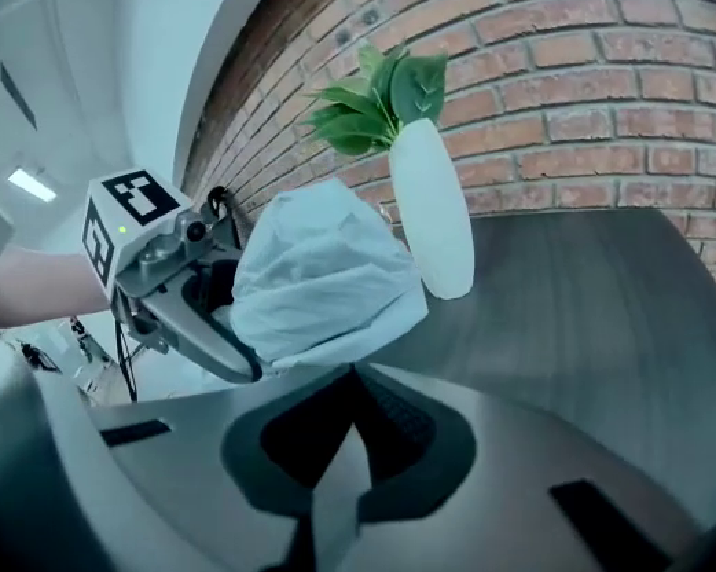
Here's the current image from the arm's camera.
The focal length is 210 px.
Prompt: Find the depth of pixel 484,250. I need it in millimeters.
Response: 294 mm.

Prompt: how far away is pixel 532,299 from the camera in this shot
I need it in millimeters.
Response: 198 mm.

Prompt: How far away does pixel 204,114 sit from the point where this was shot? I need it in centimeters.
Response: 61.0 cm.

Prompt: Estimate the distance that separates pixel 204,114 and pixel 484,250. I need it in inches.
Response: 46.3 in.

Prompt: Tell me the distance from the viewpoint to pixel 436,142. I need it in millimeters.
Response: 157 mm.

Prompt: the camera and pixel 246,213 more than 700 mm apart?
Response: Yep.

